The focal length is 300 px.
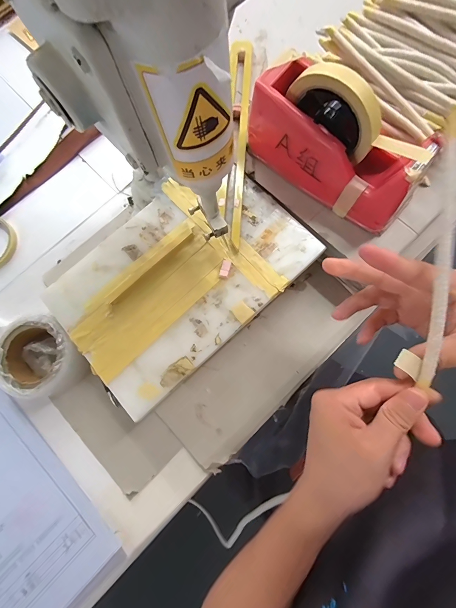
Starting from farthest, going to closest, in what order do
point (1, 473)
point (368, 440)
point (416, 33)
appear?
point (1, 473) > point (416, 33) > point (368, 440)

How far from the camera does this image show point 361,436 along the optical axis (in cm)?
22.7

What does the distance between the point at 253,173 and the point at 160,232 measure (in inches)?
5.61

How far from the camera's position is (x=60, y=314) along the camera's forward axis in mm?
368

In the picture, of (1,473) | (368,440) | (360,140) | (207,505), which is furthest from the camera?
(207,505)

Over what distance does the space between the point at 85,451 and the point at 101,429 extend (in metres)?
0.034

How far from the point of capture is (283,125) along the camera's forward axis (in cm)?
32.2

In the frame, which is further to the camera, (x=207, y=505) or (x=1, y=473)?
(x=207, y=505)

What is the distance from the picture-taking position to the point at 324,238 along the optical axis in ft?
1.207

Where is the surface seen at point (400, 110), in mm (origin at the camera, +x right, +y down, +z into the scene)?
(189, -213, 333)

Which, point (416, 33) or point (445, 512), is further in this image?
point (416, 33)

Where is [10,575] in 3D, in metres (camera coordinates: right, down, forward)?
(-0.258, 0.322, 0.360)

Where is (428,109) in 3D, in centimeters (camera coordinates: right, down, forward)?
(21.7, -21.1, 32.9)

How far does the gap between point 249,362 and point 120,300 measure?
0.596ft

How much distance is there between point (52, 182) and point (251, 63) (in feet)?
1.132

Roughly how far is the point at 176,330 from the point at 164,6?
282mm

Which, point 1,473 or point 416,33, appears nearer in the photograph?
point 416,33

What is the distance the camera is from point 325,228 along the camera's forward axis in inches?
14.56

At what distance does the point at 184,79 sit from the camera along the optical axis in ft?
0.497

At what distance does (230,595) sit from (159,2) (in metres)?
0.391

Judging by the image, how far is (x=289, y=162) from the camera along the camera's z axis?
0.353 m

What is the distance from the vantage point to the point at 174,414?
15.30 inches

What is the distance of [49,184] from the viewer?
0.472m
